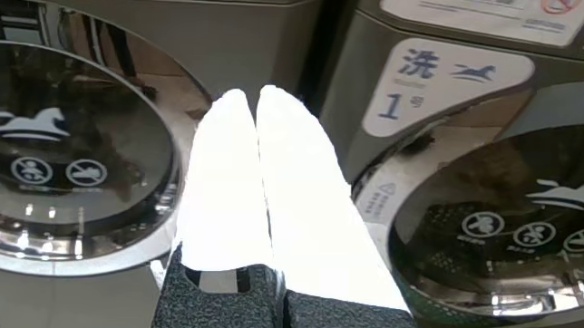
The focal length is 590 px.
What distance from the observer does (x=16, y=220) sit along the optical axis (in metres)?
0.845

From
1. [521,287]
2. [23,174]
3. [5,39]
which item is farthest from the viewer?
[521,287]

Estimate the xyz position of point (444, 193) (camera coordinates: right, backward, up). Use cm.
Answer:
(19.6, -81.1, -3.7)

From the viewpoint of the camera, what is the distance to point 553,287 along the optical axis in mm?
974

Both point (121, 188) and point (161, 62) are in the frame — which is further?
point (121, 188)

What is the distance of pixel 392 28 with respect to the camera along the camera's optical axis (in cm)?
61.7

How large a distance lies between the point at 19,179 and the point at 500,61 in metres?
0.620

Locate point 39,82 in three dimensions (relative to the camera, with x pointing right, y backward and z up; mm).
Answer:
(-295, -653, 96)

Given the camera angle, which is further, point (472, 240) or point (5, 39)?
point (472, 240)

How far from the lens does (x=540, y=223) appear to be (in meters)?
0.862

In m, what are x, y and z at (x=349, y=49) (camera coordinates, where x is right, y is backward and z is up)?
(0.061, -0.658, 0.127)

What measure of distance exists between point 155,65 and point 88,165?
8.18 inches

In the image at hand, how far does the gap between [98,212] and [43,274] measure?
0.589 feet

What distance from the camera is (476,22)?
605 mm

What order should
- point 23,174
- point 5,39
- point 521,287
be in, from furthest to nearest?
point 521,287
point 23,174
point 5,39

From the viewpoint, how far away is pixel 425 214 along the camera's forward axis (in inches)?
33.26

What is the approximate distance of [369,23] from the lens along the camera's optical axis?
62.3 cm

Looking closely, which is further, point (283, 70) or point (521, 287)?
point (521, 287)

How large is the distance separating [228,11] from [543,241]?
1.885 feet

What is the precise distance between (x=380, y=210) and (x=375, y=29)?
29.2cm

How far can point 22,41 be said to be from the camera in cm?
59.9

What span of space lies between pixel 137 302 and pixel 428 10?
2.370ft

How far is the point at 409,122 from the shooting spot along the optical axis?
2.338 ft
